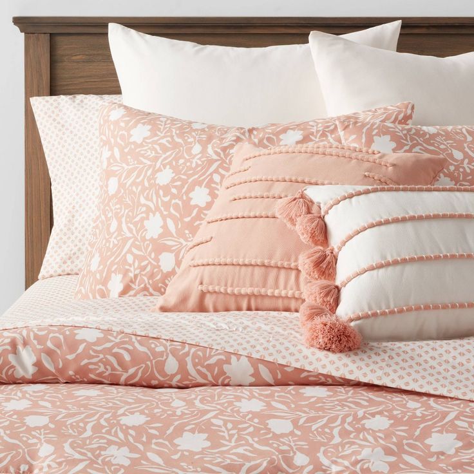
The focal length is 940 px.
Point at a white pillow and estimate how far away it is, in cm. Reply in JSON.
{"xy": [225, 78], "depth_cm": 220.2}
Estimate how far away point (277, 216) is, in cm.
160.9
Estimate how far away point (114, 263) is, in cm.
185.0
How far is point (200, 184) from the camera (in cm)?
186.4
